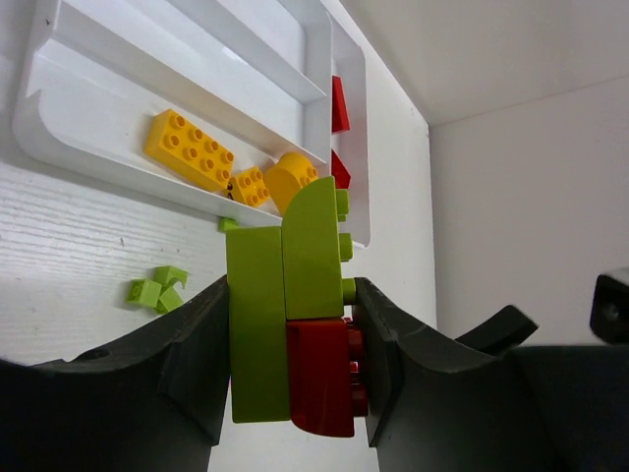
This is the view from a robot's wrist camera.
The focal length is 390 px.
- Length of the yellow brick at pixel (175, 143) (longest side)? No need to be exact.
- 7 cm
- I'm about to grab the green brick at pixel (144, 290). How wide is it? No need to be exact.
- 2 cm
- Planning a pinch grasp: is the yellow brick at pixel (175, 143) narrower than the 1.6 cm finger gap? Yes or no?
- No
